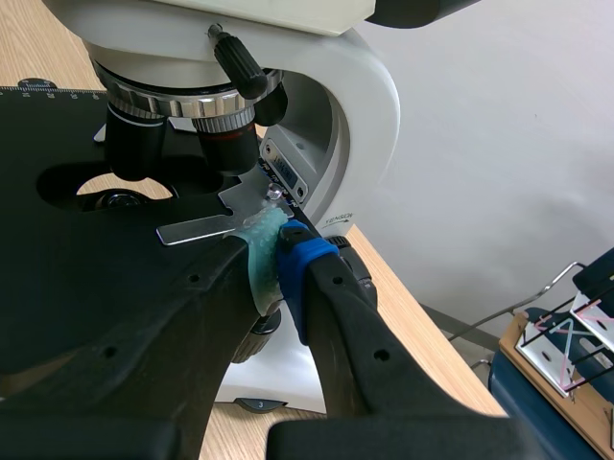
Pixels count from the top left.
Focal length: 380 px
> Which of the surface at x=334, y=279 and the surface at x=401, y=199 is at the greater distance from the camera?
surface at x=401, y=199
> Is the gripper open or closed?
Closed, or nearly closed
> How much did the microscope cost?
Can't tell from the photo
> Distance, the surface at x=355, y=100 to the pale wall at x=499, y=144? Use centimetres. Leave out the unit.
109.7
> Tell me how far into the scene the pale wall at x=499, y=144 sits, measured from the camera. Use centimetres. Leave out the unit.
110.5
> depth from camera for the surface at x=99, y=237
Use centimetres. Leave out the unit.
14.3
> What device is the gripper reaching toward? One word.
Microscope
